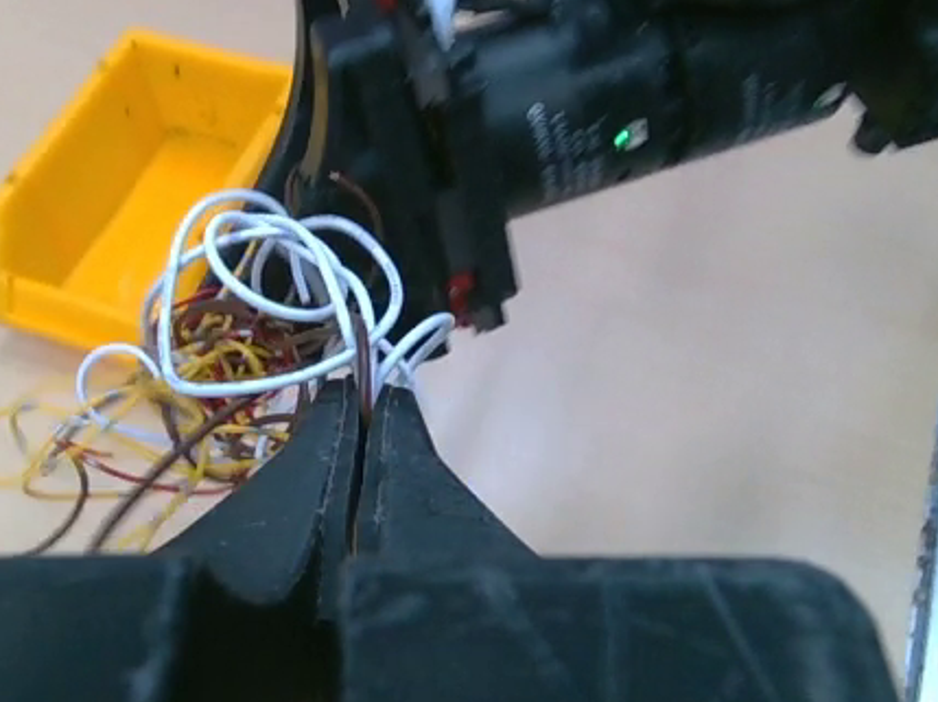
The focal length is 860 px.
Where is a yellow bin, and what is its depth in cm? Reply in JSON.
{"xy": [171, 123], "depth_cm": 53.6}
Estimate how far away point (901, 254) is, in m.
0.487
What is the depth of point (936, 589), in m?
0.386
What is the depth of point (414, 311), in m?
0.237
